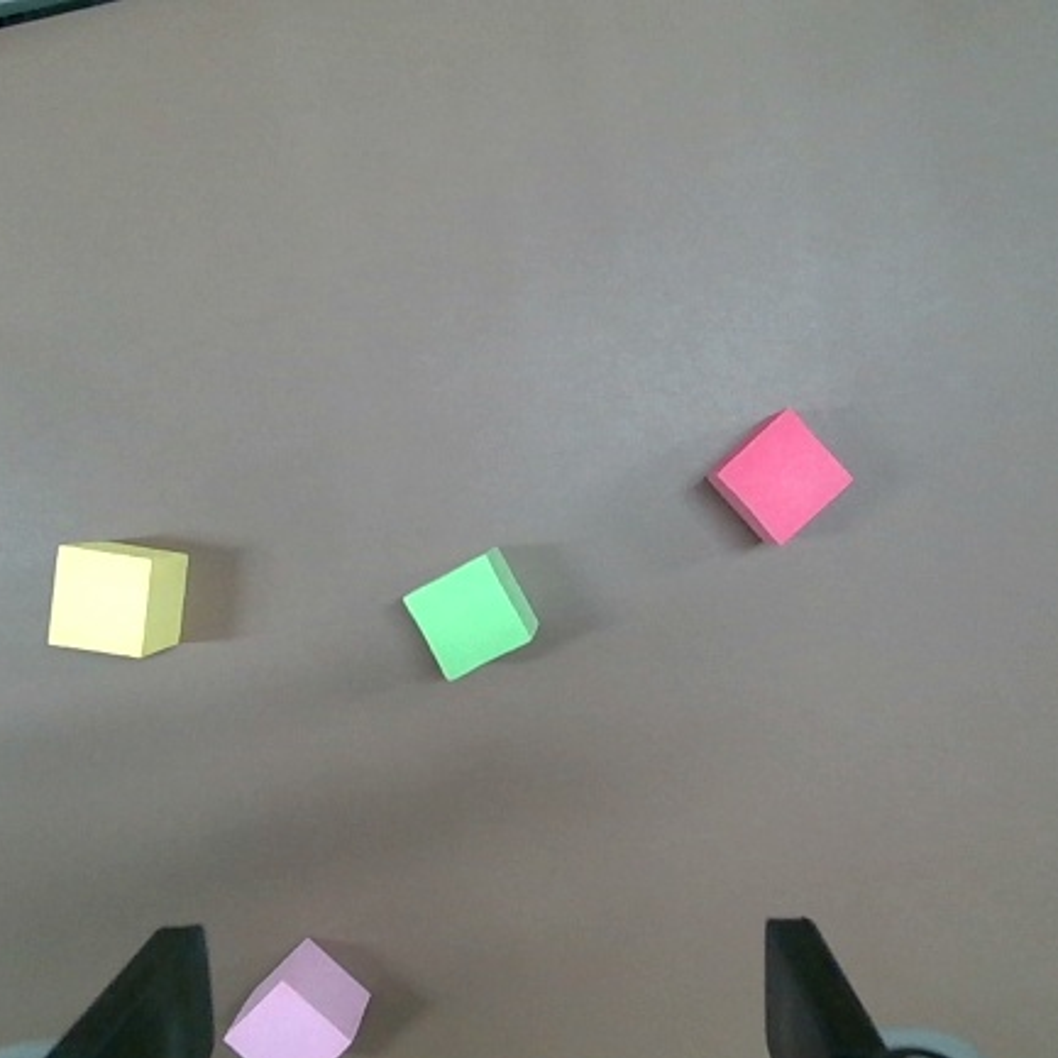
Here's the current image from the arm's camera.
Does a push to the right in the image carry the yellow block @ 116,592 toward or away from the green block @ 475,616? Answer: toward
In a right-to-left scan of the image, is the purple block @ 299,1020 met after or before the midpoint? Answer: after
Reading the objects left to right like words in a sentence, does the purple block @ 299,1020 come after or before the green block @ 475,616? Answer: before
